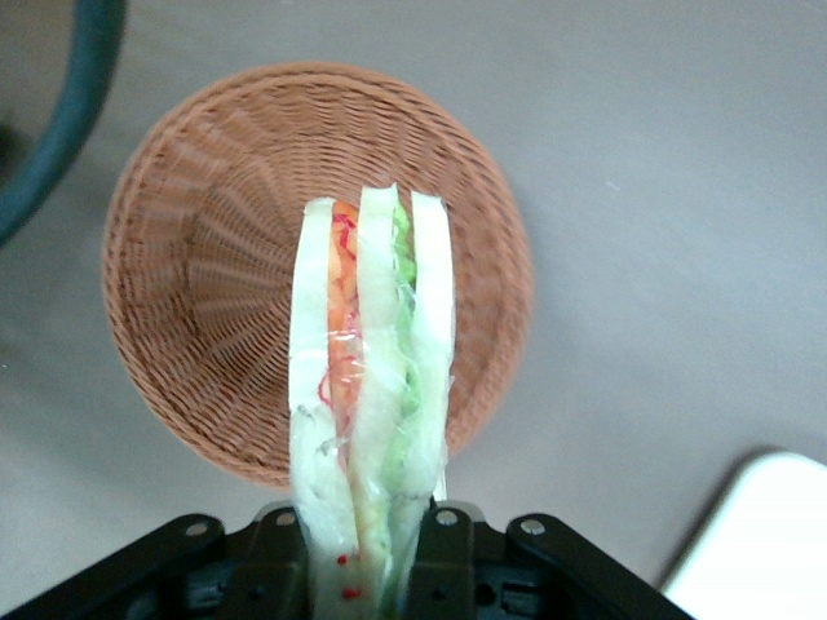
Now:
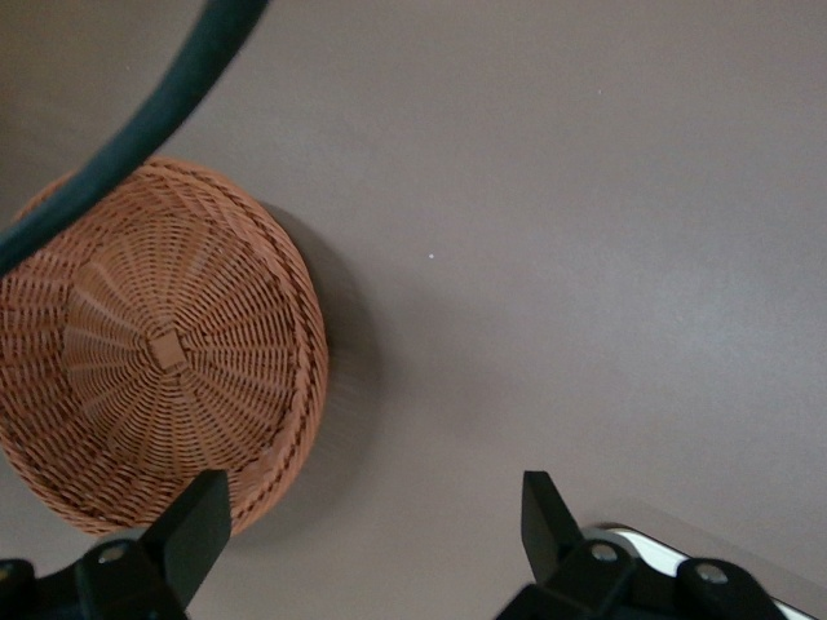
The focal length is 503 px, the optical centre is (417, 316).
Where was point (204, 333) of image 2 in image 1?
hidden
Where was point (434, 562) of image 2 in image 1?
[594, 491]
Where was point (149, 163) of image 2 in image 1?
[323, 71]
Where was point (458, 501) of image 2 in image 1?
[622, 433]
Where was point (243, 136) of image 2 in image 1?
[402, 43]
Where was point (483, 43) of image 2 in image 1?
out of view
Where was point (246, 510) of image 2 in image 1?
hidden
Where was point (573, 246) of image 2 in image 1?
[764, 177]
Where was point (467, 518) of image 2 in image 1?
[630, 449]
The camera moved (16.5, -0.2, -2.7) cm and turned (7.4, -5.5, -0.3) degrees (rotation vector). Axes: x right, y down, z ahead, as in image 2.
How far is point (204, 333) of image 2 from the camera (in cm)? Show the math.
Match in image 1: hidden, so can't triangulate
Depth: about 40.3 cm
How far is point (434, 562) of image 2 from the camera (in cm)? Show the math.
Match in image 1: (594, 491)
Lens distortion: small
Corrected for the turn = (594, 491) rotated by (-7.4, 5.5, 0.3) degrees = (661, 578)
Shift in x = 661 - 434 = 227 px
Pixels from centre = 661 - 417 = 244 px
Depth = (focal length * move right - pixels from centre * move ahead) / shift = (503 * 16.5 - 244 * (-2.7)) / 227 = (8299.5 - (-658.8)) / 227 = 8958.3 / 227 = 39.5 cm
